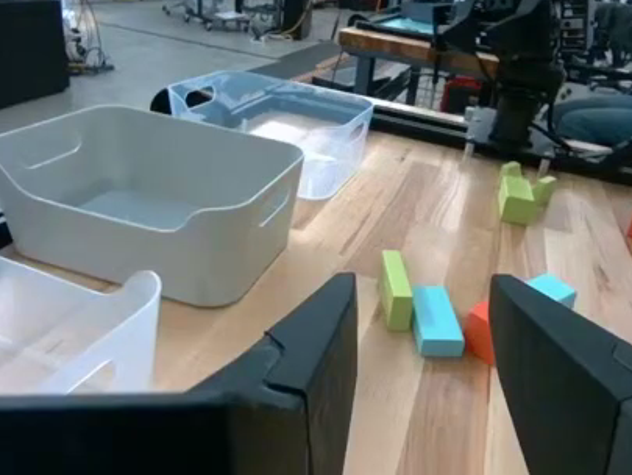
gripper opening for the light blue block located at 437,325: 3.1 cm
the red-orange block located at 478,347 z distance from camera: 34.3 cm
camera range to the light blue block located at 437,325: 34.4 cm
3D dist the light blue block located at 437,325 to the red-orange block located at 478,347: 3.1 cm
